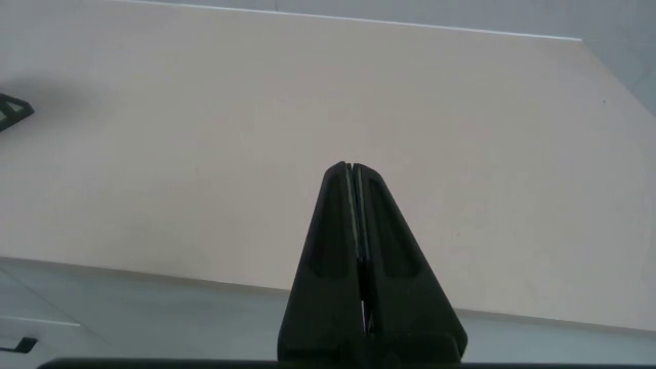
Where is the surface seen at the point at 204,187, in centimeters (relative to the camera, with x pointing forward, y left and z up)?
(39.0, 14.2, -0.4)

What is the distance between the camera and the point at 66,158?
401 mm

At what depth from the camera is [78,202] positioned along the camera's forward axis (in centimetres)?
36.4

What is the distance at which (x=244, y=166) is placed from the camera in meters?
0.416

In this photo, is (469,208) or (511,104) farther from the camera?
(511,104)

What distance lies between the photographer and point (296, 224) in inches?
14.41

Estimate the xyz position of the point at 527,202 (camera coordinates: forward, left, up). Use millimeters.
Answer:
(379, -227, -22)

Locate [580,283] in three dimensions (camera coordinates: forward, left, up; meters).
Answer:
(0.317, -0.241, -0.095)

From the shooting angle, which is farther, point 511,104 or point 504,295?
point 511,104

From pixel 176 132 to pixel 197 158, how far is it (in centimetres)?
5.7

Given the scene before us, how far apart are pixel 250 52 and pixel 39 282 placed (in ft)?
1.450

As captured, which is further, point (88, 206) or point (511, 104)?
point (511, 104)

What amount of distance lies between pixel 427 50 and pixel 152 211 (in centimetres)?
53.7

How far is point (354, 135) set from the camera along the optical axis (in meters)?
0.464

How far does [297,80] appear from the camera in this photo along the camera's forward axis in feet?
1.787

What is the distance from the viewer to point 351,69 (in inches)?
22.86

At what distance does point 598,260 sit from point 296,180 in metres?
0.326

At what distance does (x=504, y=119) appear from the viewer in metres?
0.480

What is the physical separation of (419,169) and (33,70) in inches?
22.98

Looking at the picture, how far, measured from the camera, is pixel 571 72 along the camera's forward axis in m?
0.570

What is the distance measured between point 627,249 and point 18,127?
72.1cm
